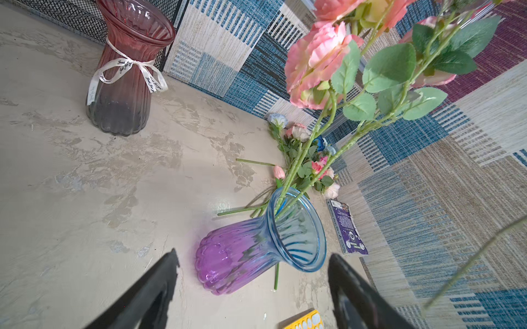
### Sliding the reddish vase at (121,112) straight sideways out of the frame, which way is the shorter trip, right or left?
left

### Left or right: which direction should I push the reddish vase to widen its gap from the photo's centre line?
left

